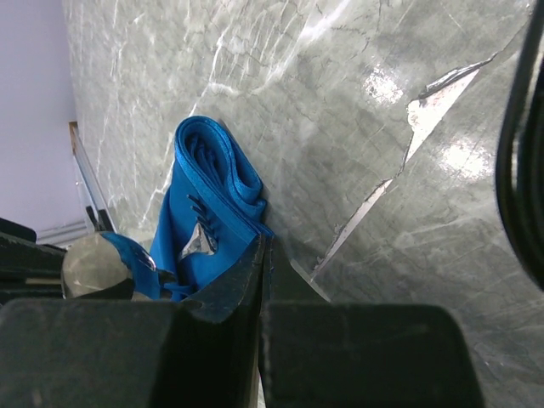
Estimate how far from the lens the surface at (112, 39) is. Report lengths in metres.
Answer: I'd say 0.298 metres.
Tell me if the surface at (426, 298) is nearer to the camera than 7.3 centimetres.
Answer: no
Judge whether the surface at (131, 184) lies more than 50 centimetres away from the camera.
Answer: no
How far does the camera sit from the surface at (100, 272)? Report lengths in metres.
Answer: Its depth is about 0.138 metres.
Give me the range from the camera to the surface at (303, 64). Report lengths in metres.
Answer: It's roughly 0.120 metres from the lens.
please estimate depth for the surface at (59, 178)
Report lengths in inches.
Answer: It's about 27.2 inches away.
